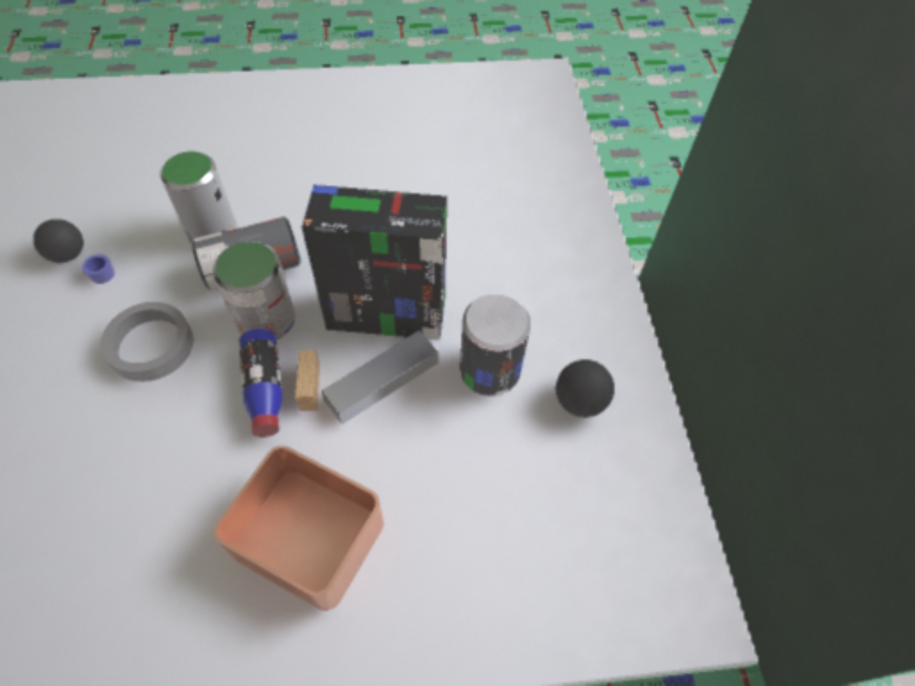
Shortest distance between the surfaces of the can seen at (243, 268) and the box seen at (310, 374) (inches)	1.9 inches
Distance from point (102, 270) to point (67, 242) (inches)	2.2 inches
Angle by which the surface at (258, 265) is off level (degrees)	0 deg
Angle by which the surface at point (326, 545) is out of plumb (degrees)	90 deg
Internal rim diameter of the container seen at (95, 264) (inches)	1.0 inches
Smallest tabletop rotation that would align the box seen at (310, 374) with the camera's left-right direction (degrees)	87 deg
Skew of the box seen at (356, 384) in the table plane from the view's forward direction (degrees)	50 deg
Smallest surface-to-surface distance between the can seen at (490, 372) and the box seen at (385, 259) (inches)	1.4 inches
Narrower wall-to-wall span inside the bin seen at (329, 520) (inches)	4.1 inches
